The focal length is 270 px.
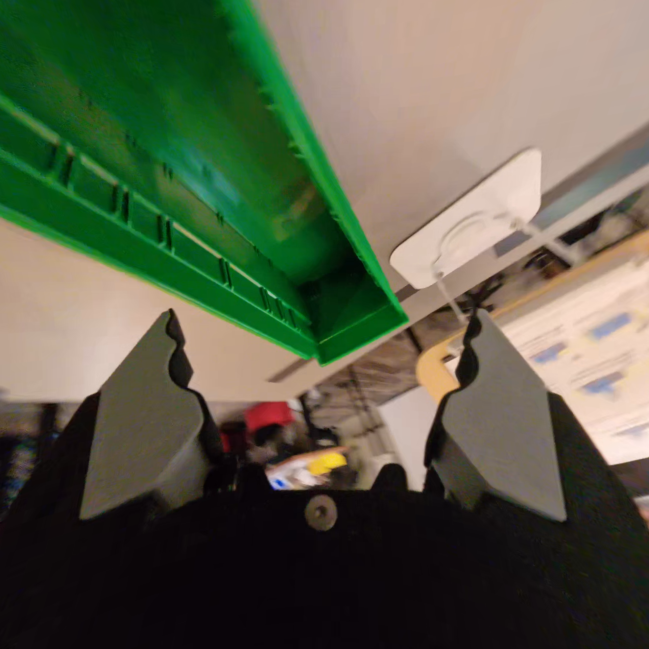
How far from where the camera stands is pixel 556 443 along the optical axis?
66 millimetres

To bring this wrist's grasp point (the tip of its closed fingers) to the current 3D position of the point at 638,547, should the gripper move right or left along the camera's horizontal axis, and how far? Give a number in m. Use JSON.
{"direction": "right", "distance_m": 0.056}

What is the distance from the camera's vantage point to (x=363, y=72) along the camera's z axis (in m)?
0.22

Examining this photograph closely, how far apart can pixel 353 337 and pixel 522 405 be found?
0.21 meters

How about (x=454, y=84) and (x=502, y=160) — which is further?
(x=502, y=160)

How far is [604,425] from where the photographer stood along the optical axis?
0.37 metres

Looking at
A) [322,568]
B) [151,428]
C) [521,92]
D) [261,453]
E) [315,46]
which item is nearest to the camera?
[322,568]

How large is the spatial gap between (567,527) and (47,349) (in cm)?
51.2

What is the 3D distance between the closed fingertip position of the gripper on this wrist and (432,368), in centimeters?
29.8

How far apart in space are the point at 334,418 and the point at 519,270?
12.191 feet

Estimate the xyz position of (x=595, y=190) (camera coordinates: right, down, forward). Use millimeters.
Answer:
(459, -227, 461)

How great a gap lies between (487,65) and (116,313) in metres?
0.48

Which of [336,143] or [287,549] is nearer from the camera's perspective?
[287,549]

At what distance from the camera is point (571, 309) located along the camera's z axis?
320mm

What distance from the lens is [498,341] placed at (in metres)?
0.10

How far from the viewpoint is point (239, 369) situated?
1.921 feet

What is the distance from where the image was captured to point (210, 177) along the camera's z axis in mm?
201

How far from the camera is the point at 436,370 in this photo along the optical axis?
0.39 m

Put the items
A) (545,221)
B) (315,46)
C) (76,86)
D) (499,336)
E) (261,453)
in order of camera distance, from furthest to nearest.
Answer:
(261,453) → (545,221) → (315,46) → (76,86) → (499,336)

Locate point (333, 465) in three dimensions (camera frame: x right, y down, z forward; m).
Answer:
(0.086, 1.306, 2.519)

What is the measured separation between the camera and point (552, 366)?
13.99 inches

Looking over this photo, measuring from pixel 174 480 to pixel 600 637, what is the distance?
77mm

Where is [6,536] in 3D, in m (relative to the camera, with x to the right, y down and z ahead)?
(-0.057, 0.038, 0.049)

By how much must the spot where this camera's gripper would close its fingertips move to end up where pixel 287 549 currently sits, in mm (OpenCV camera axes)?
(-7, 52, -108)

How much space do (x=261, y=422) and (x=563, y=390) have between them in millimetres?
2734

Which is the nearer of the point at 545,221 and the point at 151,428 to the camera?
the point at 151,428

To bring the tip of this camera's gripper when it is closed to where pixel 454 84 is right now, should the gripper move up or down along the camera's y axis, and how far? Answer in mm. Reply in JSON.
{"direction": "up", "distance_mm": 204}
